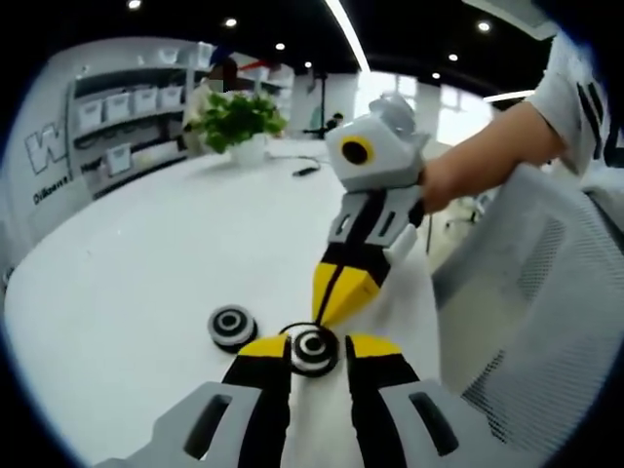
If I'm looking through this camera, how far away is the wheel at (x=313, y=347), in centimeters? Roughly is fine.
approximately 14 centimeters

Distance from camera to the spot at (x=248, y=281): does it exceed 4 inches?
yep

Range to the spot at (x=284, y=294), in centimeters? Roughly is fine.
approximately 21 centimeters

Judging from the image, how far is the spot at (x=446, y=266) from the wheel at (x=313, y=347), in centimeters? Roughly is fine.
approximately 22 centimeters

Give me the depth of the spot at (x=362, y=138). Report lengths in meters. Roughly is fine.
approximately 0.14 meters

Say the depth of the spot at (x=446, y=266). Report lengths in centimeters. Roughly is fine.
approximately 25 centimeters

